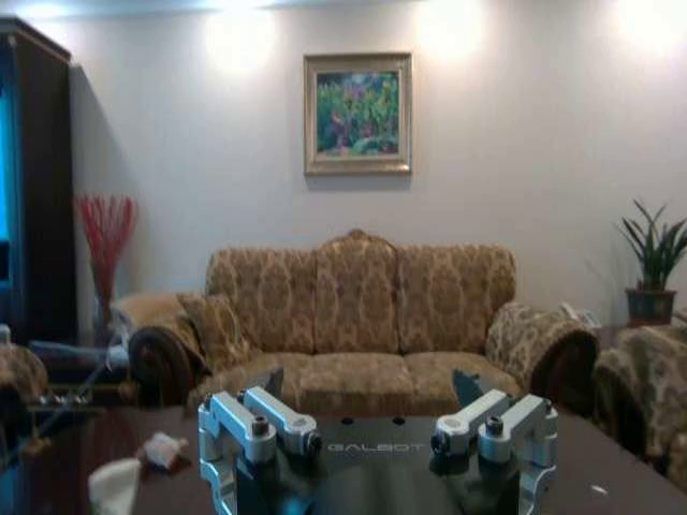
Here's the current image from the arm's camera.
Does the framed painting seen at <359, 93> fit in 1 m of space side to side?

yes

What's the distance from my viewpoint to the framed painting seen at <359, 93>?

2.54 m

